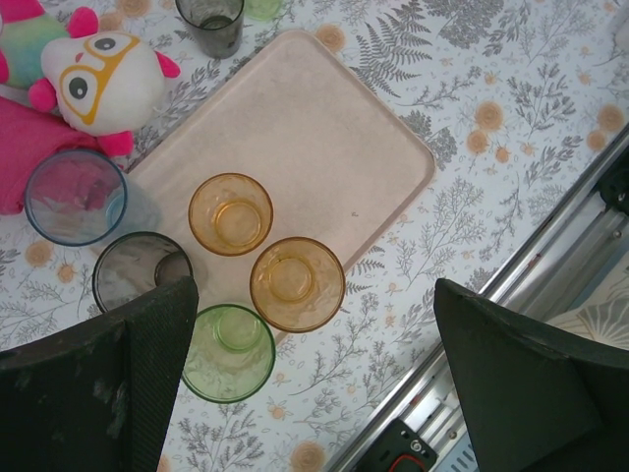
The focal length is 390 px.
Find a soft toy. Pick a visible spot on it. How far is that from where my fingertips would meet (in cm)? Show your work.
Where the fingertips would meet: pixel (314, 285), depth ~ 14.9 cm
Soft toy: pixel (103, 78), depth ~ 38.9 cm
Forward = object depth - fingertip depth = 38.9 - 14.9 = 24.0 cm
Right of the fingertips ~ -21.3 cm
Down from the fingertips ~ -18.1 cm
Total distance = sqrt(forward**2 + right**2 + down**2) = sqrt(24.0**2 + (-21.3)**2 + (-18.1)**2) = 36.8 cm
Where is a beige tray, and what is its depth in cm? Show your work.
Location: (293, 123)
Edge pixels: (199, 107), (350, 267)
Span in the image = sqrt((350 - 199)**2 + (267 - 107)**2) = 220 px
Physical span ~ 27.0 cm
Depth = focal length * physical span / span in the image = 390 * 27.0 / 220 = 47.9 cm
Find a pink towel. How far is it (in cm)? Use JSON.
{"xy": [33, 135], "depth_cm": 39.6}
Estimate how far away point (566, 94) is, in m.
0.531
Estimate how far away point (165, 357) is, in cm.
11.8
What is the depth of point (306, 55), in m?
0.495
